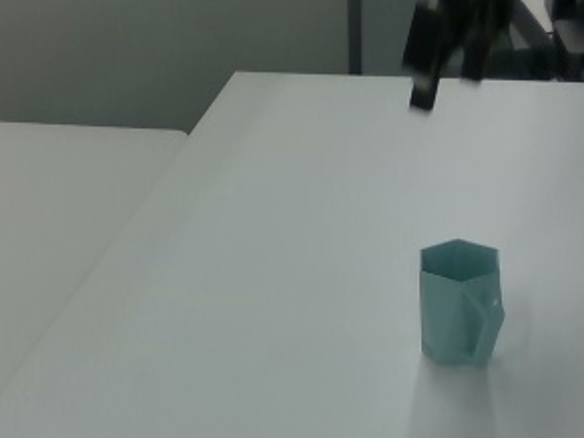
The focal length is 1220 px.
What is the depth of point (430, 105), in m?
1.103
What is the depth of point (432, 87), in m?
1.093
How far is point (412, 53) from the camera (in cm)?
106.9
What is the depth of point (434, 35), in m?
1.044
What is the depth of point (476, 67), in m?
1.159
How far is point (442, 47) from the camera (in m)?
1.073
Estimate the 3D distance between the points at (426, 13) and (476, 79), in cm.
14.4
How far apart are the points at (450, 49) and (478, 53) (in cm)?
8.9
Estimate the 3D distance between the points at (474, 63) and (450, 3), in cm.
11.5
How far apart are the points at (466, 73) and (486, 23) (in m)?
0.064
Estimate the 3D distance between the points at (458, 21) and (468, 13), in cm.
1.1
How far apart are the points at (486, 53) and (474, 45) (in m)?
0.014
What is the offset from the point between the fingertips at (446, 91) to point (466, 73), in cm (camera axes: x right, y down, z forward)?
2.5, -2.4, 2.6
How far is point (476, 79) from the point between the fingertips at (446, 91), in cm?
4.4
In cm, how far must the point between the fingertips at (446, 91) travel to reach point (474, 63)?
4.6
